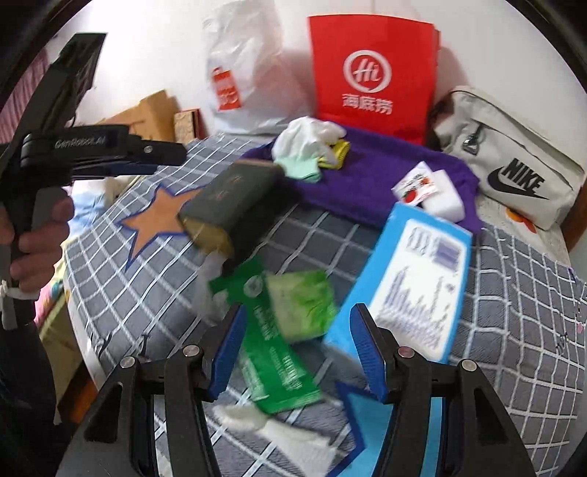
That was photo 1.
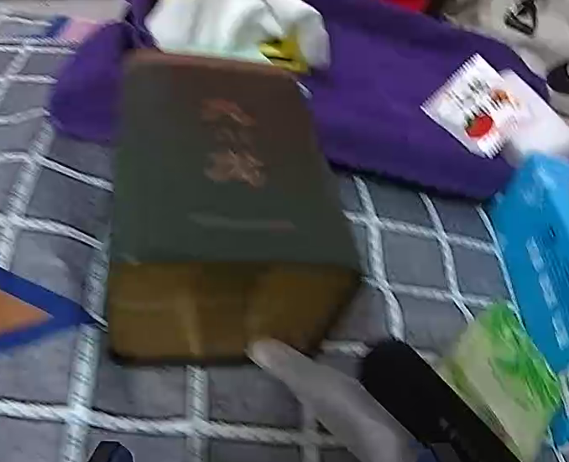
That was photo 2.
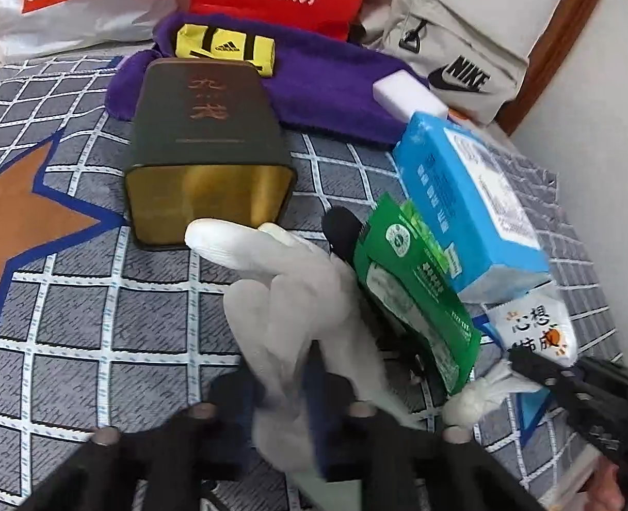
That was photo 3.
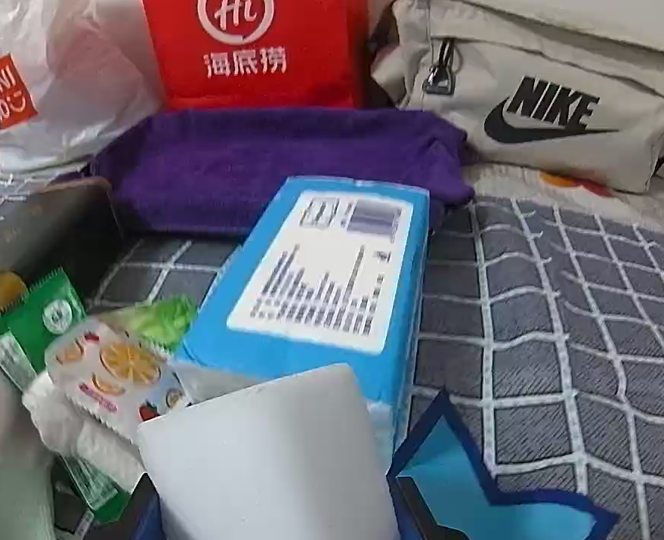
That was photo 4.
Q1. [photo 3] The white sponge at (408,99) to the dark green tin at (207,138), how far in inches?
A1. 10.4 inches.

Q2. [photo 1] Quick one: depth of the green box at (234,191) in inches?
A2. 9.1 inches.

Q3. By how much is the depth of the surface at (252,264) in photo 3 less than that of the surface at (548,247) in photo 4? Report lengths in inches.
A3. 7.5 inches.

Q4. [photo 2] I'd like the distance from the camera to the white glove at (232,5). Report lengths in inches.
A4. 11.5 inches.

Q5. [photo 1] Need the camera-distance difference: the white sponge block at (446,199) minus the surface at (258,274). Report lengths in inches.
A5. 1.9 inches.

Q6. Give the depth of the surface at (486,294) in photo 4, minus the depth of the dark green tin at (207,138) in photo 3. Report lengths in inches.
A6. 6.0 inches.

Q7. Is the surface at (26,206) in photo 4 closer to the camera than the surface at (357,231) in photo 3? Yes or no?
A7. No.

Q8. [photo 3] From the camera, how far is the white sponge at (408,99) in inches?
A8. 12.2 inches.

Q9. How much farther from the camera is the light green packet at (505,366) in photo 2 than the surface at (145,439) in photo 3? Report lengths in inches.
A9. 5.4 inches.

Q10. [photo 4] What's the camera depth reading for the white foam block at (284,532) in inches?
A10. 3.1 inches.

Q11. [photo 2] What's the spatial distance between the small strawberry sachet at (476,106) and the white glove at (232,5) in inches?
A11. 7.1 inches.

